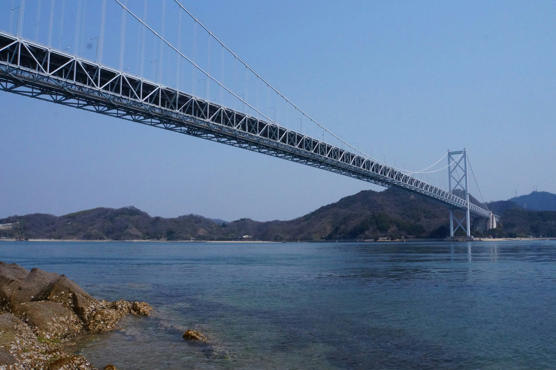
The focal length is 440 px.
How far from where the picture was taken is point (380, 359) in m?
6.75

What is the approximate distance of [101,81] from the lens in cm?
2339

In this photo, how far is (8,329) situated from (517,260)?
29.3m

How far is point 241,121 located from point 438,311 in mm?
23272

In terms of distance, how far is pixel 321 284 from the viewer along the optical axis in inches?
664

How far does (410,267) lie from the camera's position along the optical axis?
24.4 meters

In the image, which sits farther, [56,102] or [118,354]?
[56,102]

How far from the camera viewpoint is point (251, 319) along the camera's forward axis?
33.4 feet

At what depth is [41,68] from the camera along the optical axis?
1996cm

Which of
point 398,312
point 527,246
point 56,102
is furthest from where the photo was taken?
point 527,246

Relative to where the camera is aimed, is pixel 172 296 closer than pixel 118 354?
No

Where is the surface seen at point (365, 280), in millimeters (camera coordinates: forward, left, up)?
(17989, -3637, -3969)

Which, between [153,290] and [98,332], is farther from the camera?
[153,290]

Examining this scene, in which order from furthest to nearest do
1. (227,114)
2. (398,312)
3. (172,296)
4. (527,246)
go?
(527,246) → (227,114) → (172,296) → (398,312)

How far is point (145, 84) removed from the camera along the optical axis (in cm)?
2513

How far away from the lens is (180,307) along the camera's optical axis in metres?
11.9

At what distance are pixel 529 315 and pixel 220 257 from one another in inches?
1350

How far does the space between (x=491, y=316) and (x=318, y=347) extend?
504cm

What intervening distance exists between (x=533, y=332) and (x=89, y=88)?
66.7 feet

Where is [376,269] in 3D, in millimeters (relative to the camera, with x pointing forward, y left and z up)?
(23776, -5432, -4606)

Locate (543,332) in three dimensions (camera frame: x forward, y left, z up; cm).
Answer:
(841, -520, -290)

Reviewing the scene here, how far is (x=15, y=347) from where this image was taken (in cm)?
630

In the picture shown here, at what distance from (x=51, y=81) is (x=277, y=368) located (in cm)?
1886
